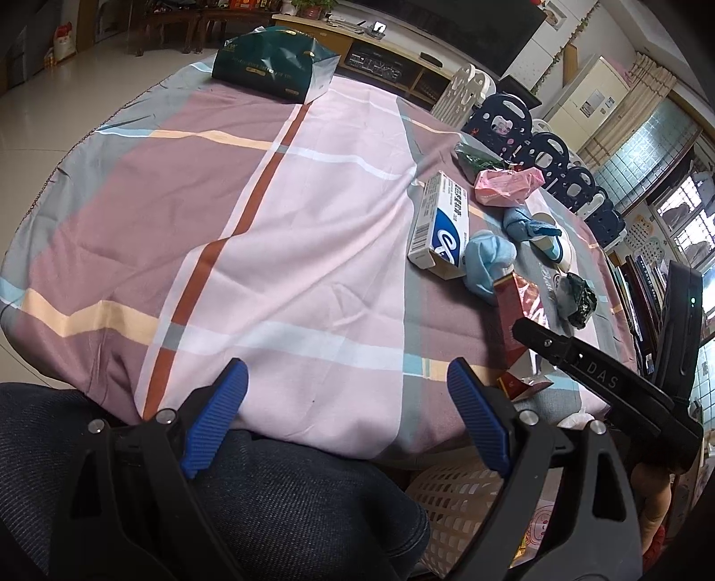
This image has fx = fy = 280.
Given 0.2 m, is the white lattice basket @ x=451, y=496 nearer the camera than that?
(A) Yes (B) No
B
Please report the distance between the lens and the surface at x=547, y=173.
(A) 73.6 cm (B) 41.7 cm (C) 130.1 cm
C
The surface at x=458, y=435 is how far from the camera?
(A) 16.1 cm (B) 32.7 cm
A
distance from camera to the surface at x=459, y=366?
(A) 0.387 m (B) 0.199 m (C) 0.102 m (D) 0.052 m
C
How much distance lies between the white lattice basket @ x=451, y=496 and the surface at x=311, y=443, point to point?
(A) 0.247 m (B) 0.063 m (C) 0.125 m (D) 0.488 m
A
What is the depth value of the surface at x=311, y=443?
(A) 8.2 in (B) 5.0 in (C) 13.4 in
B
